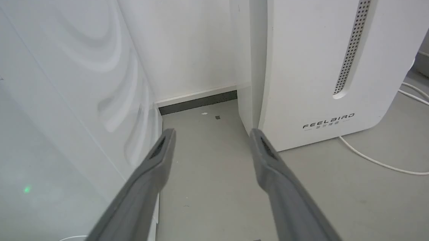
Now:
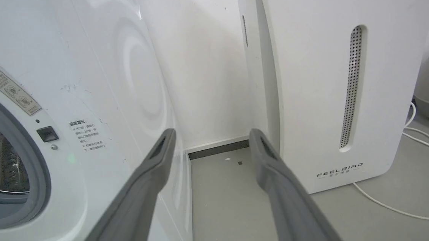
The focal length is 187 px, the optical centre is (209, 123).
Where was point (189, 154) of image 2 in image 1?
[160, 108]
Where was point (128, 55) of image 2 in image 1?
out of view
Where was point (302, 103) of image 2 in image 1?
[297, 27]
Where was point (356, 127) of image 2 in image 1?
[356, 68]
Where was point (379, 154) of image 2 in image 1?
[374, 104]
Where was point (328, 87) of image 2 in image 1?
[334, 4]
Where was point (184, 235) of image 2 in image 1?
hidden
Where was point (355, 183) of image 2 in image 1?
[341, 136]
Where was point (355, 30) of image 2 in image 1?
out of view
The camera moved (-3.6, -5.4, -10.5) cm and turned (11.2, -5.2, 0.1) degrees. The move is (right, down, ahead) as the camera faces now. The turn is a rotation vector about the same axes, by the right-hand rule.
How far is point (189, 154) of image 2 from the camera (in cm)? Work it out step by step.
Same point in image 1: (160, 108)
Lens distortion: small
With the camera's turn undone = (160, 108) rotated by (-11.2, 5.2, -0.1) degrees = (178, 145)
Disparity in x = 178 − 189 = -11 px
Pixels from centre = 178 − 209 = -31 px
Depth = (focal length × move right − pixels from centre × move ahead) ÷ disparity = (187 × (-3.6) − (-31) × (-10.5)) ÷ (-11) = (-673.2 − 325.5) ÷ (-11) = -998.7 ÷ (-11) = 90.8 cm
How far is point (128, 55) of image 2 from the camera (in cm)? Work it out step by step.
Same point in image 1: out of view, so can't triangulate
Depth by eye ≈ 39.0 cm
